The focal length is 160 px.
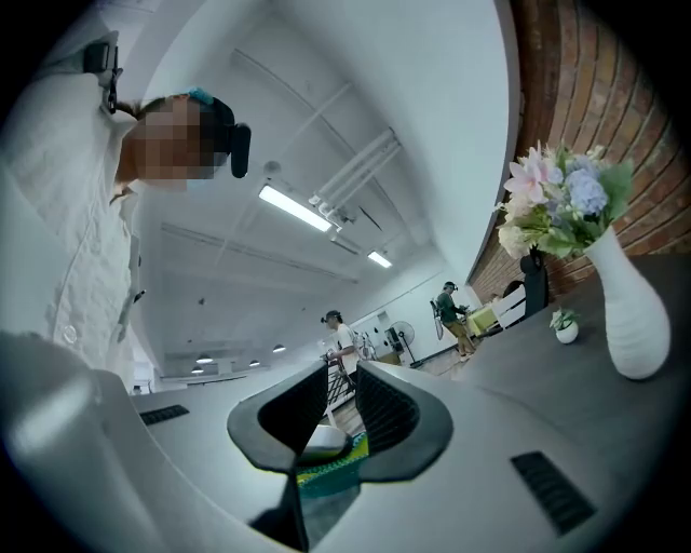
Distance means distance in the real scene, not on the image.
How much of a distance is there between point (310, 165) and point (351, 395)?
460.3 centimetres

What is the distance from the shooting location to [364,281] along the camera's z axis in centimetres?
567.3

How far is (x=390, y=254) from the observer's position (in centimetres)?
454.5

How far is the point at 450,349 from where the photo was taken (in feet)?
12.29

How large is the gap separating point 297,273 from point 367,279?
2.55m

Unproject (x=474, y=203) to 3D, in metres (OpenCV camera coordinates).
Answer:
(1.161, -0.668, 1.101)

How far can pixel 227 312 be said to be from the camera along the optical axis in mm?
3941

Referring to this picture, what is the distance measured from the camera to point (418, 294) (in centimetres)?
462.1

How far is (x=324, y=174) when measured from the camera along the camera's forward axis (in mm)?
2052

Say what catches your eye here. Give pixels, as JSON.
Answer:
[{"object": "pen", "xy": [323, 440]}]

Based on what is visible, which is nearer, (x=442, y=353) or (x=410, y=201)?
(x=410, y=201)

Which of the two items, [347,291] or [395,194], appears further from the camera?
[347,291]

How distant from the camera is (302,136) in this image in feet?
4.90

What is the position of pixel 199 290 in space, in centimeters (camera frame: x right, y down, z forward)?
(-320.5, 21.9, 298.2)

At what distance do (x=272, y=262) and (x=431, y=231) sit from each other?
3.98 metres

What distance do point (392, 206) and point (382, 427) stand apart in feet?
11.10

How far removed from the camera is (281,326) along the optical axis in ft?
18.38

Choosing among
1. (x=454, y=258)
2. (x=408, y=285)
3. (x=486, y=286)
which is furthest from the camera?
(x=408, y=285)
